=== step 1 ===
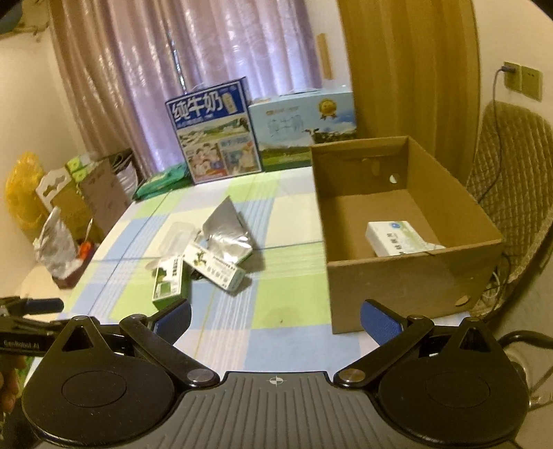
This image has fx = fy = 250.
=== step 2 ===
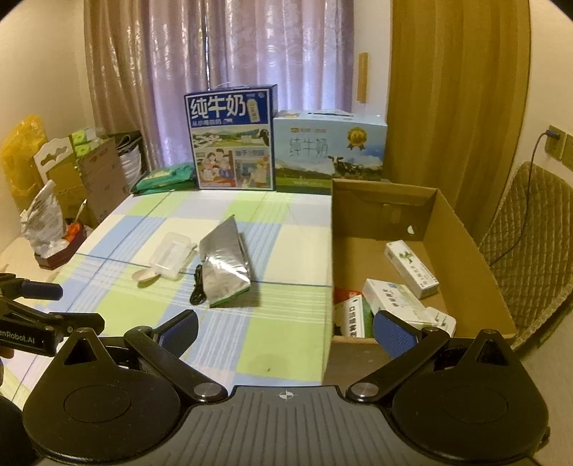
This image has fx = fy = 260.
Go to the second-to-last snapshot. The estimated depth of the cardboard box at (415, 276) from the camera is 24 cm.
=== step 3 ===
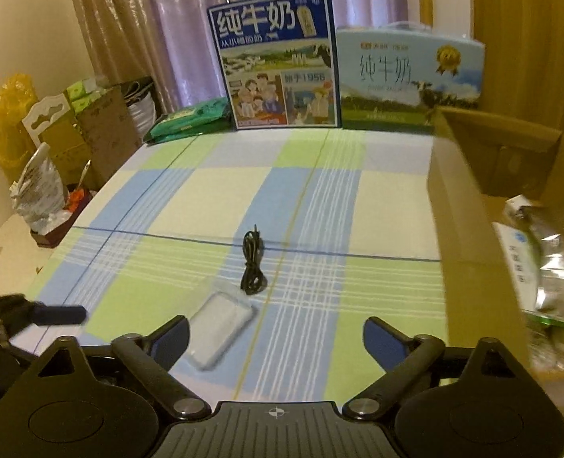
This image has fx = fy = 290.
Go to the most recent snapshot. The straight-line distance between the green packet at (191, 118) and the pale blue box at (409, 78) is 46 cm.
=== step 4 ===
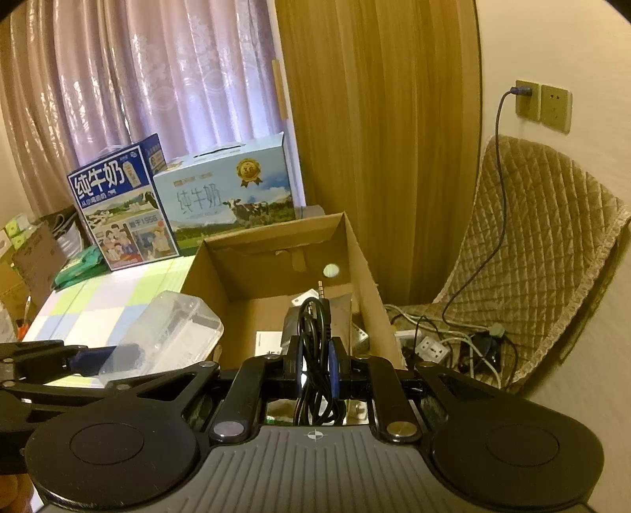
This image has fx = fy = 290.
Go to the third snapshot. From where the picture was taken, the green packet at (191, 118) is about 61 cm away.
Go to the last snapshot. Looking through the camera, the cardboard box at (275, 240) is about 42 cm away.
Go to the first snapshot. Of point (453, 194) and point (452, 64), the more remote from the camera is point (452, 64).
